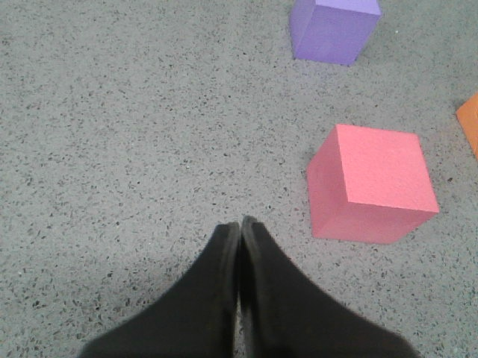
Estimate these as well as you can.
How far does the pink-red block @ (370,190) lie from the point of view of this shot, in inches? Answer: 8.7 inches
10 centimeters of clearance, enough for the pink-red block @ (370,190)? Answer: yes
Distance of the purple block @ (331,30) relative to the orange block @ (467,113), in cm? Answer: 15.2 centimeters
